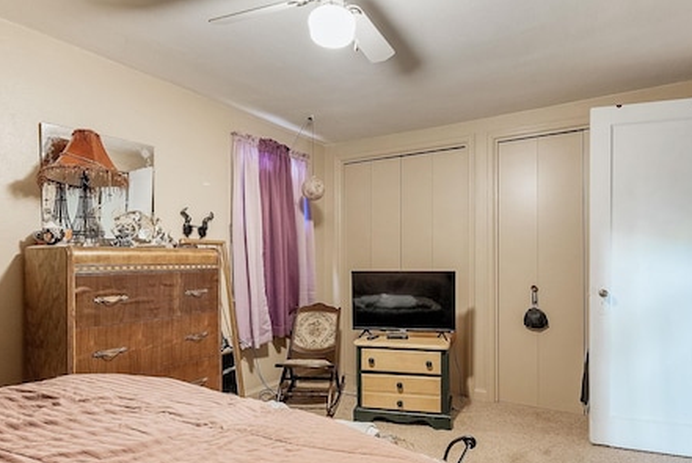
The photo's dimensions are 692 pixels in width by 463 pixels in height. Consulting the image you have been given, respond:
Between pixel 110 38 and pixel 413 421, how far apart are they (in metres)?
3.13

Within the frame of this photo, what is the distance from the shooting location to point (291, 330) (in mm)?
4133

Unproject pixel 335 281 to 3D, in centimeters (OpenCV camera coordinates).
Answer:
(-10, 54, 468)

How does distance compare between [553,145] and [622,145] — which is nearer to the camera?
[622,145]

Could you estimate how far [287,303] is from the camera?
411 cm

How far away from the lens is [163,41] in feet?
8.62

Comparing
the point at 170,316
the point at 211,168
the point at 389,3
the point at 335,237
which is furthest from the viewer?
the point at 335,237

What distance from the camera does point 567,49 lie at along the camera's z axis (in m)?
2.59

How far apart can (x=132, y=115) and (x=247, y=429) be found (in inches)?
96.8

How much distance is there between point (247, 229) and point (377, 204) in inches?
55.2

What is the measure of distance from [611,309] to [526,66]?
1.64 metres

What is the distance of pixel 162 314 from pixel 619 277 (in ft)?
9.13

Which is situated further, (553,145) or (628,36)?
(553,145)

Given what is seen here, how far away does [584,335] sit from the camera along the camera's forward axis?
3.40 m

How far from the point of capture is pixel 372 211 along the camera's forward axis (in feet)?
14.9

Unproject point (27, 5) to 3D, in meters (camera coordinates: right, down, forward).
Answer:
(-1.50, -1.06, 2.30)

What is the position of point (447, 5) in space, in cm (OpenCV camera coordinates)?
(49, -106, 216)

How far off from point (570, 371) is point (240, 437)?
313 centimetres

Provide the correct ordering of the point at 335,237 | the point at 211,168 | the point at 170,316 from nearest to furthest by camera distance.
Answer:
1. the point at 170,316
2. the point at 211,168
3. the point at 335,237

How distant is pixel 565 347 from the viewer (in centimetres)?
348

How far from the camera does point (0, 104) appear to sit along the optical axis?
2425 millimetres

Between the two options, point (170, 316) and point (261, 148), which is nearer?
point (170, 316)

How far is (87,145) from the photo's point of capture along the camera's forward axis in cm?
251
